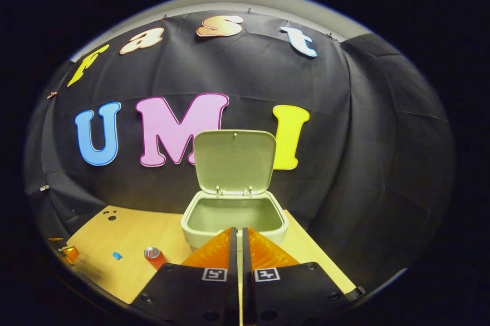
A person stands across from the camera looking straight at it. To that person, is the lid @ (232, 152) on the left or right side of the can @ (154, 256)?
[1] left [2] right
1
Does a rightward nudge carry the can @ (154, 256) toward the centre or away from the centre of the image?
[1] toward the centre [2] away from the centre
1
